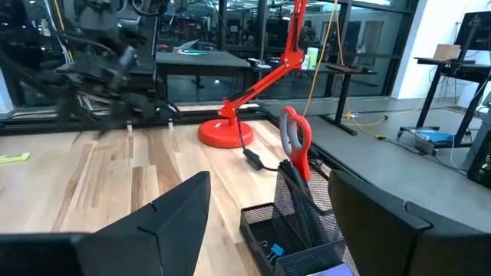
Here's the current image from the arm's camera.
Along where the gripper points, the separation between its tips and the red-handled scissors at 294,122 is 242 millimeters.
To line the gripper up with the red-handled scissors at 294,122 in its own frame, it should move 51 millimeters to the right and 46 millimeters down.
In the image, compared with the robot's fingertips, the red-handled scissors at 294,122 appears higher.
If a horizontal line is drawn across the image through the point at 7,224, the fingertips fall above it.
